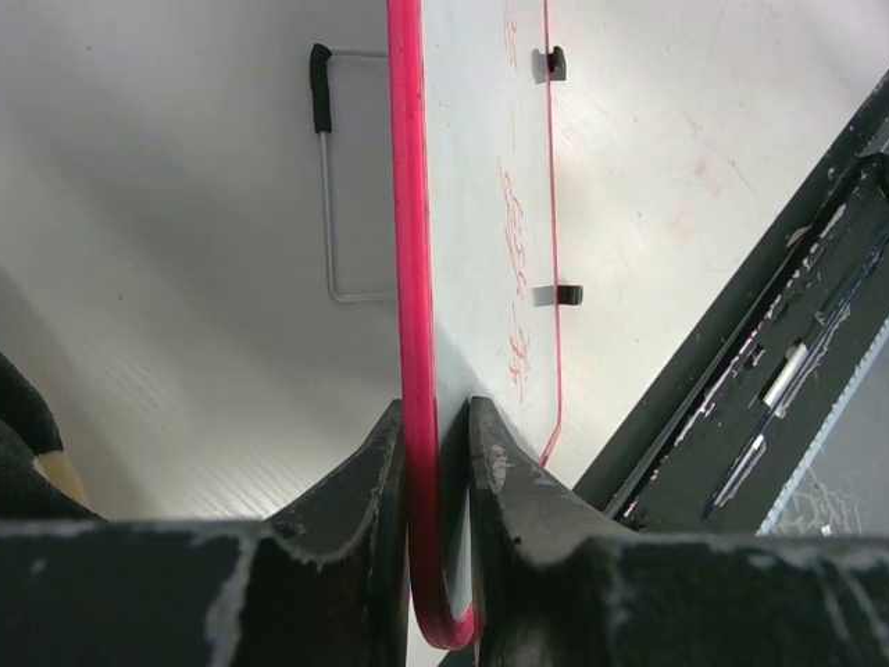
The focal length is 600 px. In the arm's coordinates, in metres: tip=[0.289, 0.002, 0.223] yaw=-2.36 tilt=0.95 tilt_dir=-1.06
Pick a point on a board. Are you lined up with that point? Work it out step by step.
Board: pixel (470, 47)
Where the gripper would land if it went straight down: (317, 376)
Offset right in the image ≈ 0.010 m
Offset up in the image ≈ 0.094 m
Image right, in the arm's axes = (cos(yaw), sin(yaw)) = (cos(-2.36), sin(-2.36)) = (-0.710, -0.704)
Image up, in the arm's axes = (-sin(yaw), cos(yaw)) = (0.704, -0.710)
Move = offset right × image right + offset up × image up = 0.010 × (-0.710, -0.704) + 0.094 × (0.704, -0.710) = (0.059, -0.074) m
Goal = tip + move = (0.289, 0.002) + (0.059, -0.074) = (0.348, -0.072) m
Distance to move = √(0.059² + (-0.074)²) = 0.095 m
Lined up (within 0.02 m)? 0.095 ≥ 0.02, so no
